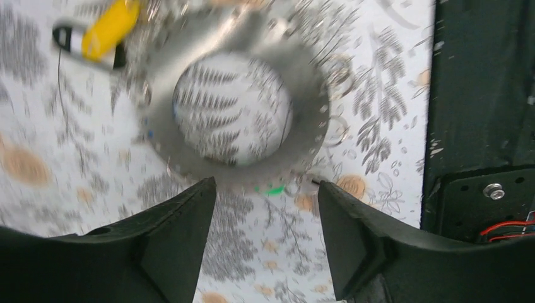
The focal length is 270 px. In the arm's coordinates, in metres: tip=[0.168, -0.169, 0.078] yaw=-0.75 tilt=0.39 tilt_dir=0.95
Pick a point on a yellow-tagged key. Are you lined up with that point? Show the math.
Yellow-tagged key: pixel (114, 25)
Where the gripper would land: (270, 135)
Error right in the image ≈ -0.094 m
Error up in the image ≈ 0.079 m
Image right, in the arm's axes = (cos(yaw), sin(yaw)) = (cos(-0.75), sin(-0.75)) = (0.732, -0.682)
Image up, in the arm's axes = (-sin(yaw), cos(yaw)) = (0.682, 0.732)
Move = error right × image right + error up × image up = -0.094 × (0.732, -0.682) + 0.079 × (0.682, 0.732) = (-0.015, 0.122) m
Goal = tip + move = (0.168, -0.169) + (-0.015, 0.122) = (0.153, -0.047) m
Distance to move = √((-0.015)² + 0.122²) = 0.123 m
Lined up (within 0.02 m)? 0.123 ≥ 0.02, so no
